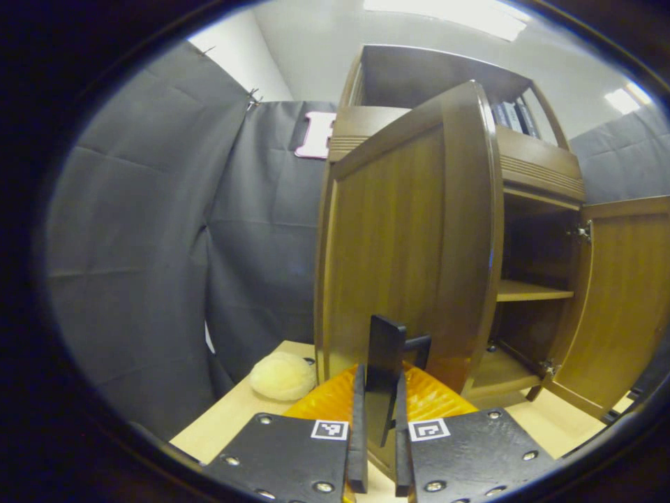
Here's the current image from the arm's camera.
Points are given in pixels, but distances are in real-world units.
| Euclidean distance the spot at pixel (338, 403) to the spot at pixel (455, 229) | 0.123 meters |
| distance the spot at pixel (232, 244) to the spot at pixel (329, 411) | 0.786 meters |
| distance camera to the spot at pixel (264, 293) | 0.778 meters |
| the spot at pixel (478, 164) depth value | 0.097 meters |
| depth at the spot at pixel (232, 244) | 0.760 meters |
| distance from the spot at pixel (481, 340) to the spot at pixel (478, 164) | 0.112 meters |
| camera-nearest of the spot at pixel (455, 229) and the spot at pixel (481, 340) | the spot at pixel (481, 340) |
